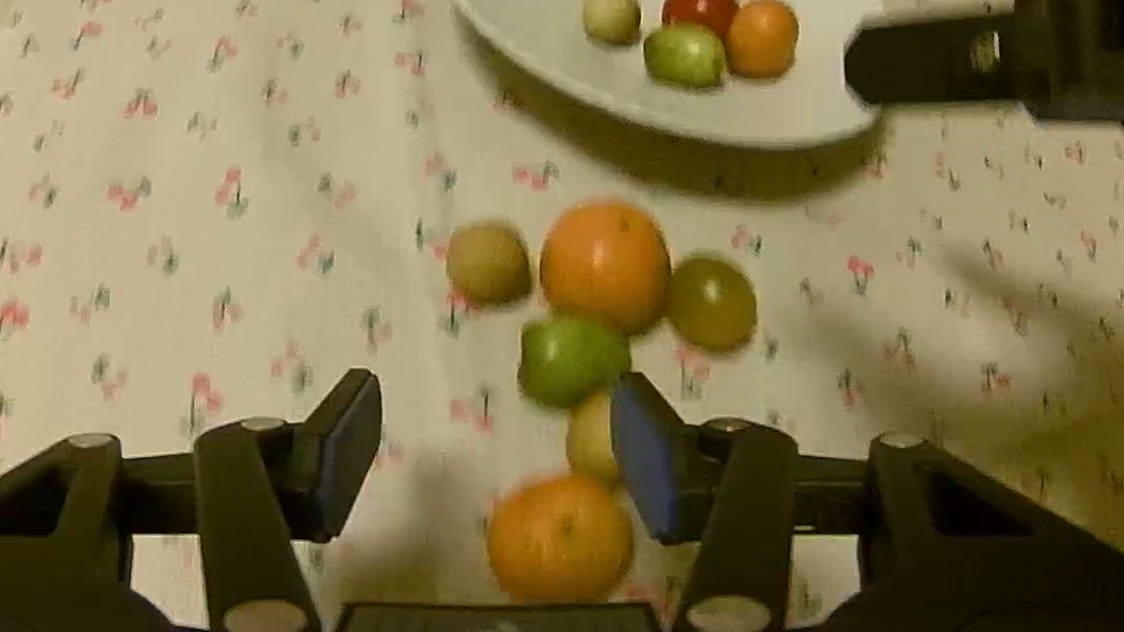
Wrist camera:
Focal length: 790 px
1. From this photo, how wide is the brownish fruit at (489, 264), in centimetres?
~2.6 cm.
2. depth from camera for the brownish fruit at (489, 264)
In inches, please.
~9.8 in.
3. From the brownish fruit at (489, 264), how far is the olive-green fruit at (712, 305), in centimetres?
~7.3 cm.
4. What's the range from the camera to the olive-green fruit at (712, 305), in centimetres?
~24.6 cm.
